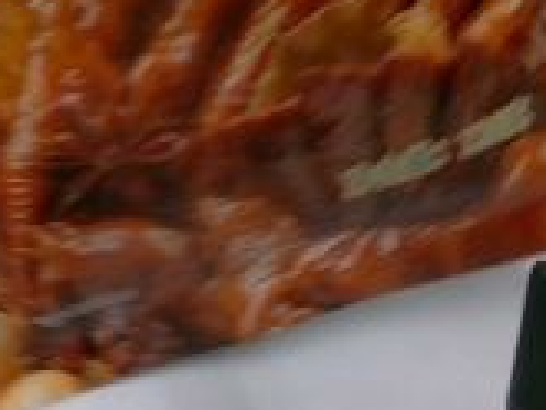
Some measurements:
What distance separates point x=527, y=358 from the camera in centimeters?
9.8
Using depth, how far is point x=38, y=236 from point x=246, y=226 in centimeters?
4.7
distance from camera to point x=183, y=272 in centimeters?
16.6
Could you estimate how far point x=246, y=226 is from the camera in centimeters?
16.5
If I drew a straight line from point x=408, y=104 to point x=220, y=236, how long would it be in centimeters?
4.9
